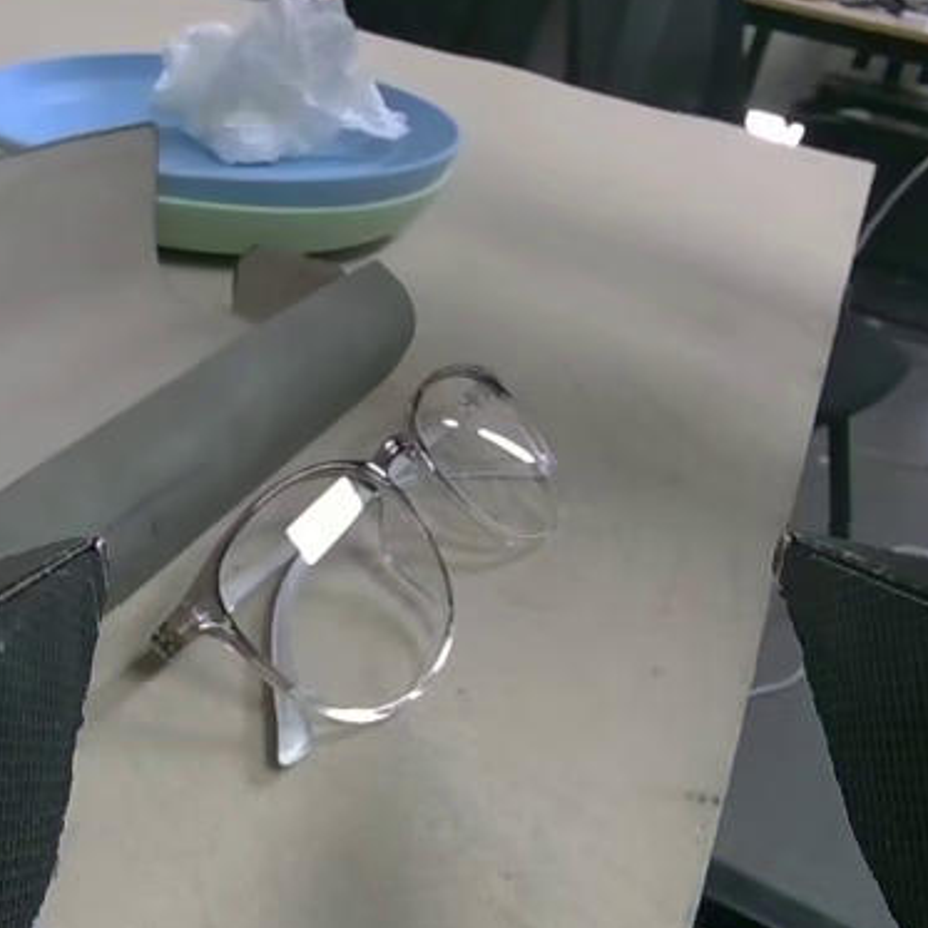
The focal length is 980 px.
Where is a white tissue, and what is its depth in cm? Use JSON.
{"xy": [267, 90], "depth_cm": 36.3}
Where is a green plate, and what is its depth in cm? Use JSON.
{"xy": [200, 227], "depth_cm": 31.0}
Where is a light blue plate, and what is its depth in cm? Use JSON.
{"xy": [18, 108], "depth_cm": 37.9}
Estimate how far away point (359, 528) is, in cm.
21.6
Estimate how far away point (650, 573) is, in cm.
22.1
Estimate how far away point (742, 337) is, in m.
0.345
